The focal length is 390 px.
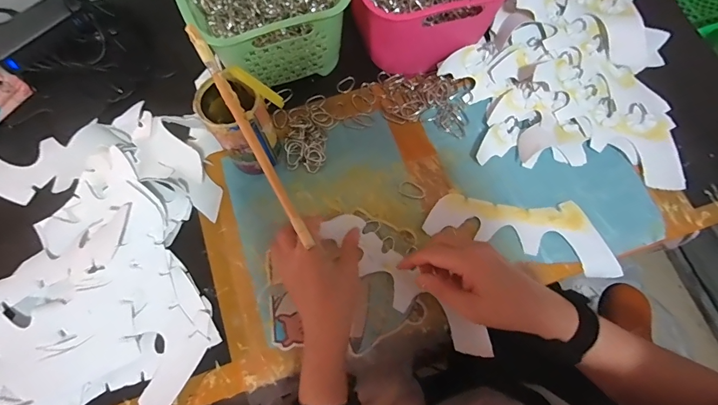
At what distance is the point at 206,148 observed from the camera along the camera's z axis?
0.501m

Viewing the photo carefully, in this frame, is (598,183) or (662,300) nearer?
(598,183)

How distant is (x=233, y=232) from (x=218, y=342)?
127 mm

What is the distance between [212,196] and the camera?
0.476 m

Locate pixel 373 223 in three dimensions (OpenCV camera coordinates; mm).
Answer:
(17, 25, 466)

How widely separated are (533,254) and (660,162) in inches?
8.15

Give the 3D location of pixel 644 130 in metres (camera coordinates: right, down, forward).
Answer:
(0.367, -0.092, 0.494)

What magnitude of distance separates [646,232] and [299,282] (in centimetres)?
42.2

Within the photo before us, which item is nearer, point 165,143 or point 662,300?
point 165,143

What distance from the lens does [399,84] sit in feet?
1.721

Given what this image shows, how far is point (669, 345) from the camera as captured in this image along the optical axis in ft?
3.652

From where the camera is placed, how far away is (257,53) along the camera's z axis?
45.2cm

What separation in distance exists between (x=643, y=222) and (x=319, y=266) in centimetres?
40.4

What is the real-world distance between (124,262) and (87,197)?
103mm

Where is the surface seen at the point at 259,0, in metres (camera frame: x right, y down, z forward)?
(-0.138, -0.278, 0.533)

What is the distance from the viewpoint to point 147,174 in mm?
457

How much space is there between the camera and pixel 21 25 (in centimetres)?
54.1

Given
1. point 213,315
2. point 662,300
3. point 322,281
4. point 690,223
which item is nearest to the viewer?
point 322,281

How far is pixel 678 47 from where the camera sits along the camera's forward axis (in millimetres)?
552

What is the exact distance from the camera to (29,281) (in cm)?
42.3

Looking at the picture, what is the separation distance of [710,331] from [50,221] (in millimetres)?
1657

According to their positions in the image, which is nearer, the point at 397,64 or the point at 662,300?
the point at 397,64

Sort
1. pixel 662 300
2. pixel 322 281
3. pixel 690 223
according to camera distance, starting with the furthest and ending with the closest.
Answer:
pixel 662 300
pixel 690 223
pixel 322 281
